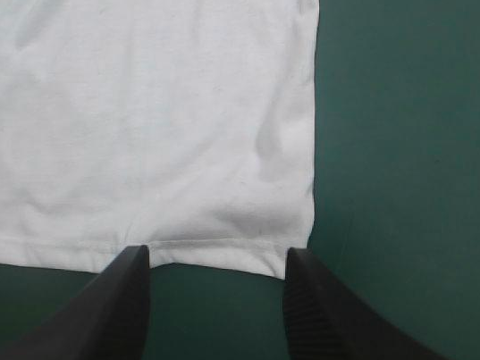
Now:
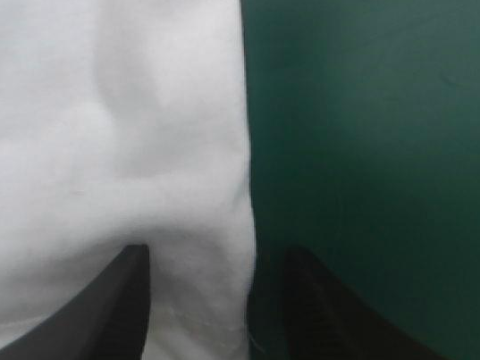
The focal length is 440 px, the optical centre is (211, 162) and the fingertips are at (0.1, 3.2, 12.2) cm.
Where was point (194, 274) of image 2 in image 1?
[286, 226]
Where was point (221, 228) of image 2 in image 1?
[300, 203]
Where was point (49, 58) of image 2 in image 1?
[239, 135]
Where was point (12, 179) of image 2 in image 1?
[216, 178]
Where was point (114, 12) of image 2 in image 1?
[268, 120]
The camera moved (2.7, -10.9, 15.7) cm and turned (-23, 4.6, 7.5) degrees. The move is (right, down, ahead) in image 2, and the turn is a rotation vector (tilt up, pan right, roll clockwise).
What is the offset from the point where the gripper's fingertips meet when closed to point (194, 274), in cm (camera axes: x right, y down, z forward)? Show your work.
Same point in image 1: (286, 226)
Lens distortion: small
Without the rotation = (286, 226) rotated by (23, -4.6, -7.5) degrees = (247, 39)
Shift in y = 39 - 274 = -235 px
Pixels from centre = 39 - 162 = -123 px
Depth = (focal length * move down - pixels from centre * move ahead) / shift = (440 * (-10.9) - (-123) * 15.7) / (-235) = (-4796 - (-1931.1)) / (-235) = -2864.9 / (-235) = 12.2 cm
Right of the camera = (x - centre x) * depth / focal length = (194 - 211) * 12.2 / 440 = -0.5 cm
Down from the camera = (y - centre y) * depth / focal length = (274 - 162) * 12.2 / 440 = 3.1 cm
From the fingertips = (right, down, depth) - fingertips = (-0.5, 3.1, 12.2) - (0.1, 3.2, 12.2) = (-0.6, -0.1, 0.0) cm
Between the fingers? yes
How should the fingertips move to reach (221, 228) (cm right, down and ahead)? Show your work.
Same point in image 1: (300, 203)
Lens distortion: small
Without the rotation = (300, 203) rotated by (23, -4.6, -7.5) degrees = (260, 12)
Shift in y = 12 - 228 = -216 px
Pixels from centre = 12 - 162 = -150 px
Depth = (focal length * move down - pixels from centre * move ahead) / shift = (440 * (-10.9) - (-150) * 15.7) / (-216) = (-4796 - (-2355)) / (-216) = -2441 / (-216) = 11.3 cm
Right of the camera = (x - centre x) * depth / focal length = (221 - 211) * 11.3 / 440 = 0.3 cm
Down from the camera = (y - centre y) * depth / focal length = (228 - 162) * 11.3 / 440 = 1.7 cm
From the fingertips = (right, down, depth) - fingertips = (0.3, 1.7, 11.3) - (0.1, 3.2, 12.2) = (0.2, -1.5, -0.9) cm
Between the fingers? maybe
